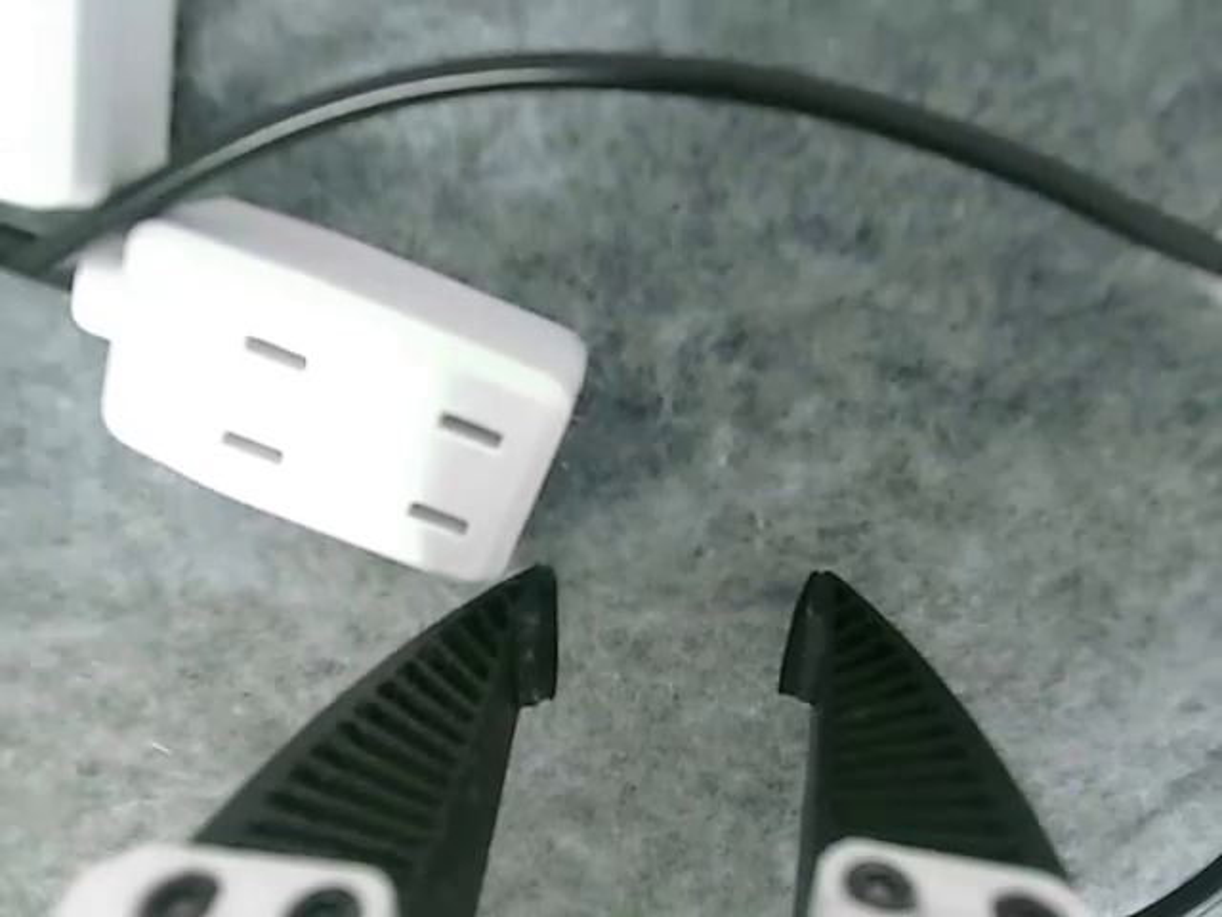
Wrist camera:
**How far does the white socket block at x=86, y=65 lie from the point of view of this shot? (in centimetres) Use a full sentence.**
The white socket block at x=86, y=65 sits 7.9 centimetres from the camera.

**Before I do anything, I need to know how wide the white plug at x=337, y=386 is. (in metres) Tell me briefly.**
For the white plug at x=337, y=386, the width is 0.032 metres.

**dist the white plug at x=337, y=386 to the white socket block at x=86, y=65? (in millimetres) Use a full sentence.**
The Euclidean distance from the white plug at x=337, y=386 to the white socket block at x=86, y=65 measures 37 millimetres.

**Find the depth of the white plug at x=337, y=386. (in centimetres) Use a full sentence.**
In camera coordinates, the white plug at x=337, y=386 has a depth of 9.3 centimetres.

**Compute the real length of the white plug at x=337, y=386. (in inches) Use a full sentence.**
The object referred to as the white plug at x=337, y=386 is roughly 2.2 inches long.

